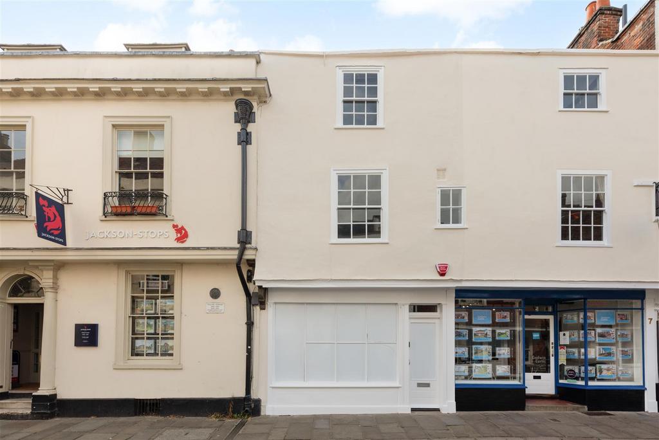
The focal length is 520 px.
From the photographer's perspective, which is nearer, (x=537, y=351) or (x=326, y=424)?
(x=326, y=424)

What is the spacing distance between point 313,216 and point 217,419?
4.60 m

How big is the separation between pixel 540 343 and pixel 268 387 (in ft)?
21.3

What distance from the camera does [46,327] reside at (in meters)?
10.9

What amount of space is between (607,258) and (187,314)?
8.97 metres

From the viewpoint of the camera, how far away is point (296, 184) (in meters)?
11.1

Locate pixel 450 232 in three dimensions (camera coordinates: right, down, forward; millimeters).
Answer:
(2544, 265, 10953)

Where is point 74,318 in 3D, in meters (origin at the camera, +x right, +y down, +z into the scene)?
(-5.45, 2.10, 11.09)

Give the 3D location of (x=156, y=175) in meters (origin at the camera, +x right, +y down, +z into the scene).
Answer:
(-3.74, -0.95, 11.21)

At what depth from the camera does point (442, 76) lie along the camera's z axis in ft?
36.8

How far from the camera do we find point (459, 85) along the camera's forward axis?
11188 millimetres

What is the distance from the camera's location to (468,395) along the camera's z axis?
1120cm

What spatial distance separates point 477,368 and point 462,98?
5.96 meters

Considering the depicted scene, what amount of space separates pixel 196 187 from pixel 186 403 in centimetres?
453

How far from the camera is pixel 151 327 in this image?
11281mm

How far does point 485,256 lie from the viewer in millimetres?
10906

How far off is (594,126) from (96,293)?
11319 mm

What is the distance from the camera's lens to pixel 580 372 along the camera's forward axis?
38.0 feet

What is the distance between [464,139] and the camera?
11.1 metres
